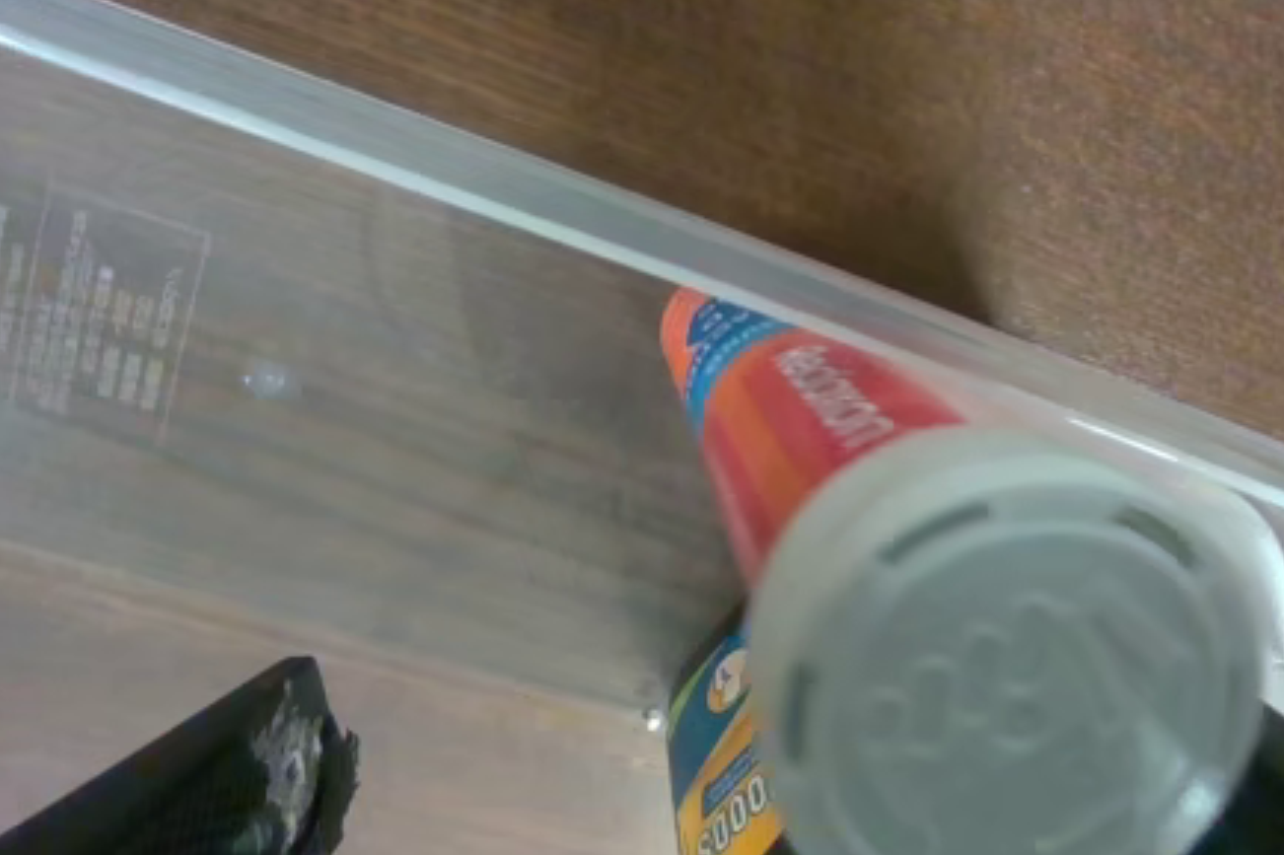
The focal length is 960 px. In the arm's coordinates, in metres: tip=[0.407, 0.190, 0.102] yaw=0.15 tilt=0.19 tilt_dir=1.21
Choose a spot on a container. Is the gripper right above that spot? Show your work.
Container: pixel (214, 406)
Going straight down, the gripper lands at: (647, 390)
Gap right in the picture ≈ -0.088 m
Gap up in the picture ≈ -0.003 m
Picture right, in the arm's axes = (cos(yaw), sin(yaw)) = (cos(0.15), sin(0.15)) = (0.989, 0.149)
Picture up, in the arm's axes = (-sin(yaw), cos(yaw)) = (-0.149, 0.989)
Move = gap right × picture right + gap up × picture up = -0.088 × (0.989, 0.149) + (-0.003) × (-0.149, 0.989) = (-0.087, -0.016) m
New position = tip + move = (0.407, 0.190) + (-0.087, -0.016) = (0.320, 0.174) m
Distance to move = √((-0.087)² + (-0.016)²) = 0.088 m
Lined up (within 0.02 m)? 0.088 ≥ 0.02, so no
